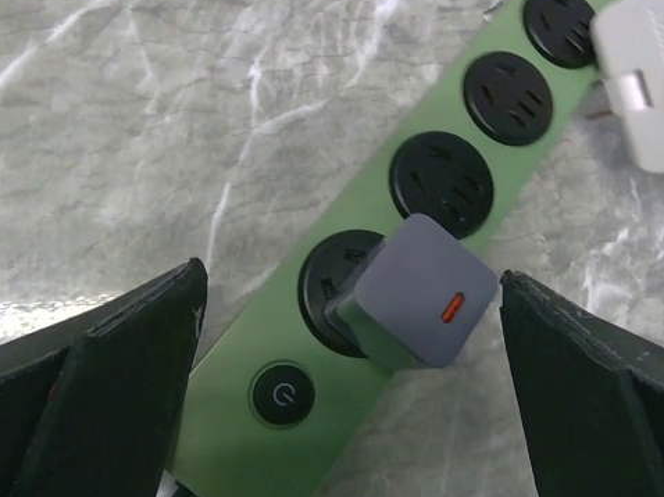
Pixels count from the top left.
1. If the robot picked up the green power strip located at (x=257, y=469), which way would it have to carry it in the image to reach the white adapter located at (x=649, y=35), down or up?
up
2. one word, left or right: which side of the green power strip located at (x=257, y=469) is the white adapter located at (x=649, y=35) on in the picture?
right
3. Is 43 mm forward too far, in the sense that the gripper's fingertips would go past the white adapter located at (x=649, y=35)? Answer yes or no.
no
